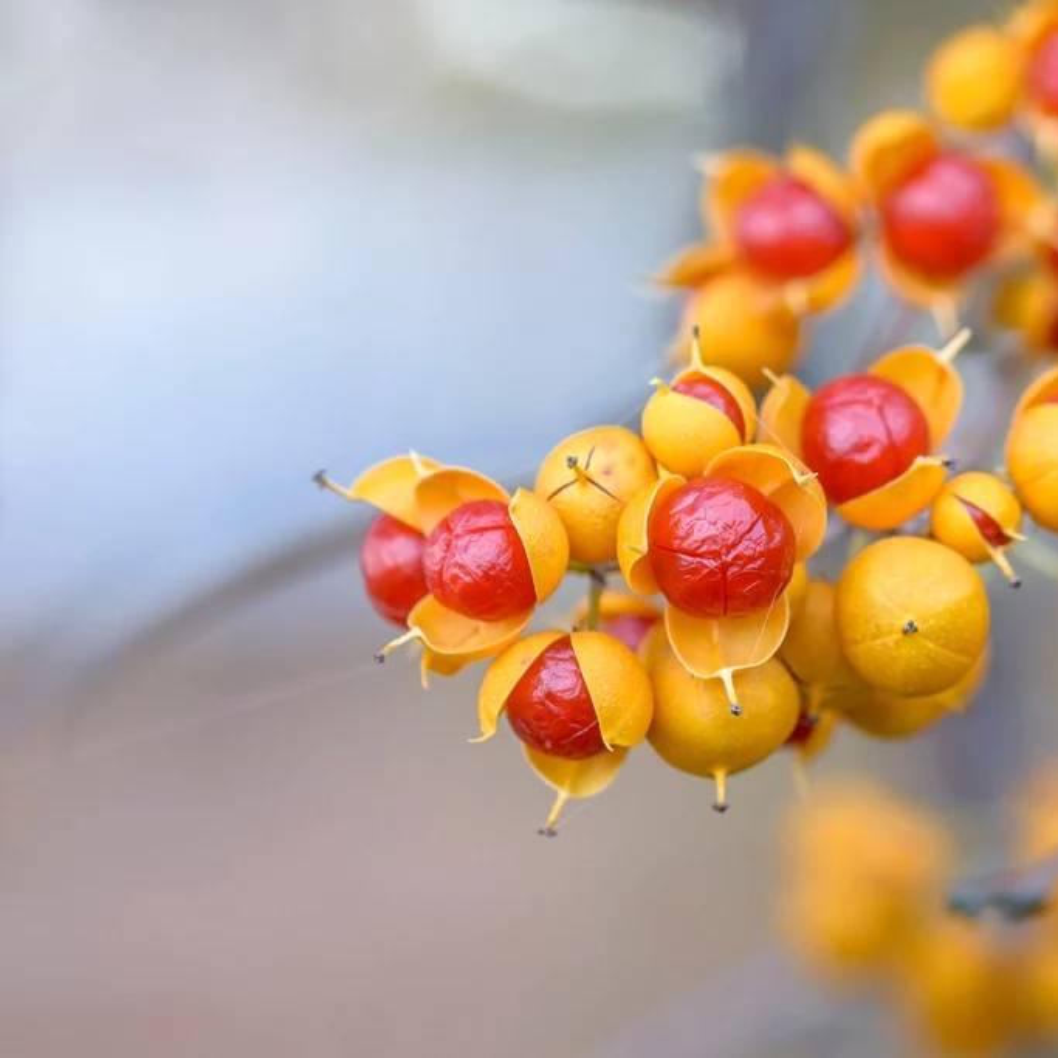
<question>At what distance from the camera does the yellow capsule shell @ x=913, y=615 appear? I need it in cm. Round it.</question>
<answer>9 cm</answer>
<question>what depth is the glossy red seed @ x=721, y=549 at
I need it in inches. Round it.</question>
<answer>3 in</answer>
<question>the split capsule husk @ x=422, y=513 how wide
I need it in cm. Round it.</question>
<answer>1 cm</answer>
